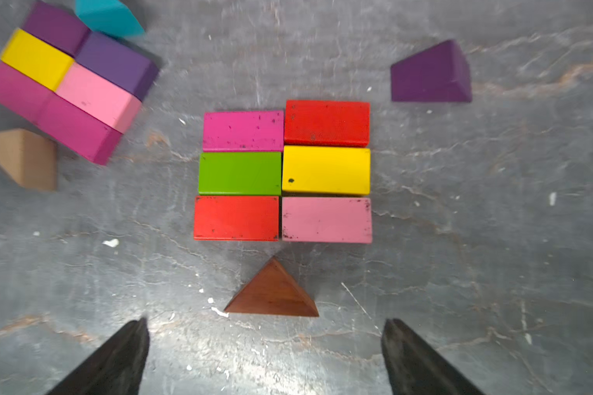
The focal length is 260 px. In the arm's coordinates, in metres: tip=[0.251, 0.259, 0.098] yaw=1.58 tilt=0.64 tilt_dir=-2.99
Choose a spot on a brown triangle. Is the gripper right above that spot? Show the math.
Brown triangle: pixel (272, 294)
Spot straight below the gripper: (278, 293)
Error right in the picture ≈ -0.004 m
Error up in the picture ≈ -0.001 m
Picture right, in the arm's axes = (cos(yaw), sin(yaw)) = (cos(1.58), sin(1.58)) = (-0.009, 1.000)
Picture up, in the arm's axes = (-sin(yaw), cos(yaw)) = (-1.000, -0.009)
Move = error right × picture right + error up × picture up = -0.004 × (-0.009, 1.000) + (-0.001) × (-1.000, -0.009) = (0.001, -0.004) m
New position = tip + move = (0.251, 0.259) + (0.001, -0.004) = (0.252, 0.255) m
Distance to move = √(0.001² + (-0.004)²) = 0.004 m
Lined up (within 0.02 m)? 0.004 < 0.02, so yes
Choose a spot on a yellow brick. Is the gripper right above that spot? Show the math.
Yellow brick: pixel (321, 169)
Spot straight below the gripper: (278, 293)
Error right in the picture ≈ 0.029 m
Error up in the picture ≈ 0.075 m
Picture right, in the arm's axes = (cos(yaw), sin(yaw)) = (cos(1.58), sin(1.58)) = (-0.009, 1.000)
Picture up, in the arm's axes = (-sin(yaw), cos(yaw)) = (-1.000, -0.009)
Move = error right × picture right + error up × picture up = 0.029 × (-0.009, 1.000) + 0.075 × (-1.000, -0.009) = (-0.075, 0.028) m
New position = tip + move = (0.251, 0.259) + (-0.075, 0.028) = (0.176, 0.287) m
Distance to move = √((-0.075)² + 0.028²) = 0.080 m
Lined up (within 0.02 m)? 0.080 ≥ 0.02, so no
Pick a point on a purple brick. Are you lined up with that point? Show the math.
Purple brick: pixel (429, 77)
Spot straight below the gripper: (278, 293)
Error right in the picture ≈ 0.104 m
Error up in the picture ≈ 0.134 m
Picture right, in the arm's axes = (cos(yaw), sin(yaw)) = (cos(1.58), sin(1.58)) = (-0.009, 1.000)
Picture up, in the arm's axes = (-sin(yaw), cos(yaw)) = (-1.000, -0.009)
Move = error right × picture right + error up × picture up = 0.104 × (-0.009, 1.000) + 0.134 × (-1.000, -0.009) = (-0.135, 0.103) m
New position = tip + move = (0.251, 0.259) + (-0.135, 0.103) = (0.116, 0.362) m
Distance to move = √((-0.135)² + 0.103²) = 0.170 m
Lined up (within 0.02 m)? 0.170 ≥ 0.02, so no
